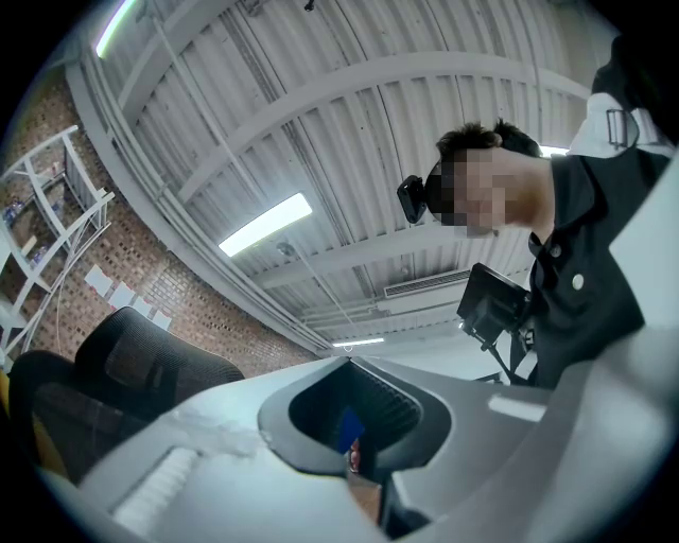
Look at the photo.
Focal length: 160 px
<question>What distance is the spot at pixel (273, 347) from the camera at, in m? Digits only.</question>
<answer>2.811</answer>
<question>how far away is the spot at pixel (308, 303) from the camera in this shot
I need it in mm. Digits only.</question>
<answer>3162</answer>
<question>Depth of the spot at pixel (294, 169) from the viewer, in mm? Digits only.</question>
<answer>1450</answer>
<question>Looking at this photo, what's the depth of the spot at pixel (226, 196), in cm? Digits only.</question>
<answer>162.6</answer>
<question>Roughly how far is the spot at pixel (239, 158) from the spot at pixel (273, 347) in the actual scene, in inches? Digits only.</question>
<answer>121.1</answer>
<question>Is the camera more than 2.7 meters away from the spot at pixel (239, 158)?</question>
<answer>no</answer>
